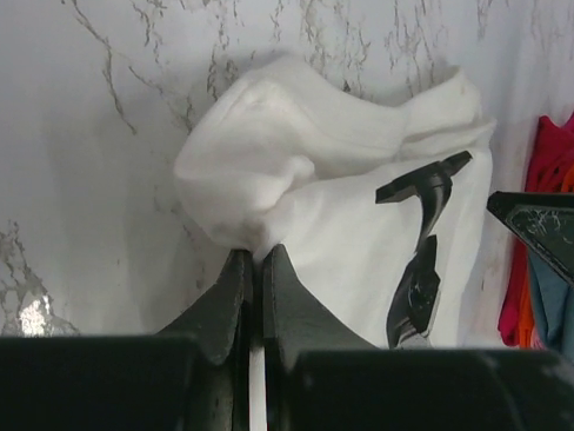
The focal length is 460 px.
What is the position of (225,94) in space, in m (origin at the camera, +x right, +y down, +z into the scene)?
(-0.022, -0.044, 0.165)

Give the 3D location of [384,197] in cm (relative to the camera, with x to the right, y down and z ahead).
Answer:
(4.5, -0.9, 21.7)

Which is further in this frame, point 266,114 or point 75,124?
point 266,114

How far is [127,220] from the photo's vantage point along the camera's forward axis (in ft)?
0.50

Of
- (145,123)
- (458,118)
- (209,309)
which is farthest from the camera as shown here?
(458,118)

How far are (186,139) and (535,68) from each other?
0.38 m

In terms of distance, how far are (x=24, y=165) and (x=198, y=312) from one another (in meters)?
0.07

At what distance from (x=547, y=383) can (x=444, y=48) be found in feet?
0.94

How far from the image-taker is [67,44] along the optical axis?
0.412ft

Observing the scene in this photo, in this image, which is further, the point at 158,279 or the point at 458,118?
the point at 458,118

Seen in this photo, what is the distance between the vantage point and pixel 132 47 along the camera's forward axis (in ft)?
0.46

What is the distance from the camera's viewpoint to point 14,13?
114 mm

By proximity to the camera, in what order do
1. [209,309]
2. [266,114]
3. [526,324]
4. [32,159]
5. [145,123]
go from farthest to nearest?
[526,324] > [266,114] > [145,123] > [32,159] > [209,309]

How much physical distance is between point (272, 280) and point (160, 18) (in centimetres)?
9.4

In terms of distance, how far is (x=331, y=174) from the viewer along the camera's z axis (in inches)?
8.13

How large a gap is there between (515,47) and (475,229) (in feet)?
0.56

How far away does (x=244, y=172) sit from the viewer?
152 mm

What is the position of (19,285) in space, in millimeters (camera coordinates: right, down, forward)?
(-79, 21, 132)

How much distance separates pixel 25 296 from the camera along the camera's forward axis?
0.13m

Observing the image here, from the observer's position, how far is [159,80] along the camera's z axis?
0.15m

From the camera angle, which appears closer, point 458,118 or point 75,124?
point 75,124

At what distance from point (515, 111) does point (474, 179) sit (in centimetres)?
15.5

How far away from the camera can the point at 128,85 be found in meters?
0.14
